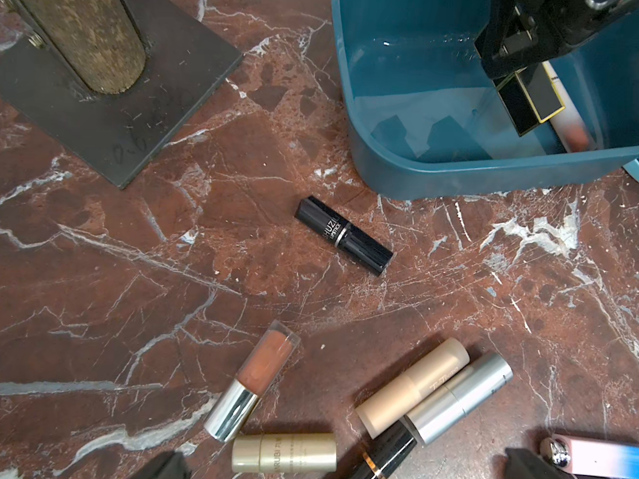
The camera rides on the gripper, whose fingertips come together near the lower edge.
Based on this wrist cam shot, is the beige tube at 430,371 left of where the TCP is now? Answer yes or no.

No

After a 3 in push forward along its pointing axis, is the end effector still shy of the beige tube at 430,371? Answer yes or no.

Yes

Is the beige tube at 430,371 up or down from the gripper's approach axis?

Down

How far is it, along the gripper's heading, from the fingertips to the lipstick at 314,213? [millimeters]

167 mm

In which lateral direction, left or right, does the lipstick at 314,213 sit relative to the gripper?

Left

